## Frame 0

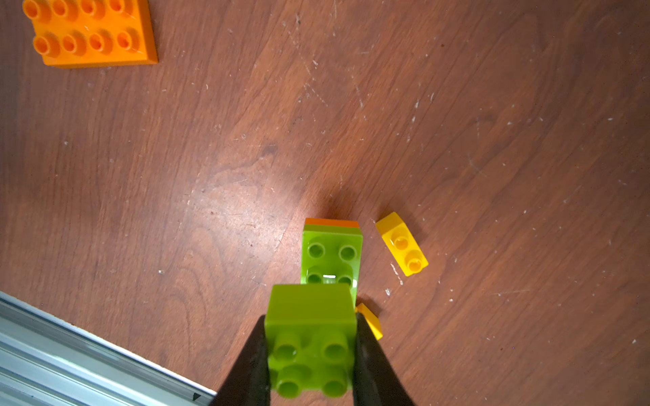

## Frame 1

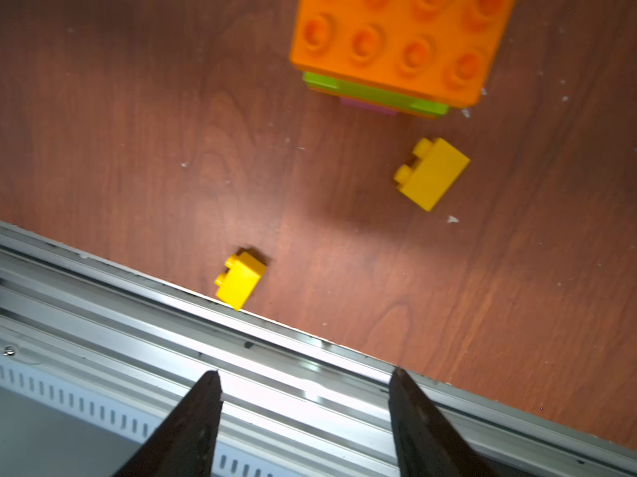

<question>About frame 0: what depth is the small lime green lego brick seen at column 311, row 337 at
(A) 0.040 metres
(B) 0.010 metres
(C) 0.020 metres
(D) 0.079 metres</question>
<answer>D</answer>
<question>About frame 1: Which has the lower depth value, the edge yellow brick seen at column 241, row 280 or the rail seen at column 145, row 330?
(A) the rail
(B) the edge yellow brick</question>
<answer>B</answer>
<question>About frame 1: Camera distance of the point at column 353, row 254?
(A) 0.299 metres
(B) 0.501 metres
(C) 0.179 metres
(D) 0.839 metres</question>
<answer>C</answer>
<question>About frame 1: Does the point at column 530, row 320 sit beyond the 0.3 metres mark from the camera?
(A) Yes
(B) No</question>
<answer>B</answer>
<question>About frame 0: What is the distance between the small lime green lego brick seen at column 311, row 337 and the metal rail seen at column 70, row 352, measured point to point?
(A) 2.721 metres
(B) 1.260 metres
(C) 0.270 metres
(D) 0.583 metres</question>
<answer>C</answer>
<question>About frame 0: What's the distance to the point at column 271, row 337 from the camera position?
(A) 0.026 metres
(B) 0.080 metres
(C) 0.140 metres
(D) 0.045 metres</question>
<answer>B</answer>
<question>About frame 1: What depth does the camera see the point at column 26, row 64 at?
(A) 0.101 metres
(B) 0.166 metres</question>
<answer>B</answer>
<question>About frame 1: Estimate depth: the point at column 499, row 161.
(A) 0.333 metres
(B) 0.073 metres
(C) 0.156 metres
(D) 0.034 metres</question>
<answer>C</answer>
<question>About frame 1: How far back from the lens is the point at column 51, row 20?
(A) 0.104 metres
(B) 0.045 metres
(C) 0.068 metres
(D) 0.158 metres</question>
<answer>D</answer>
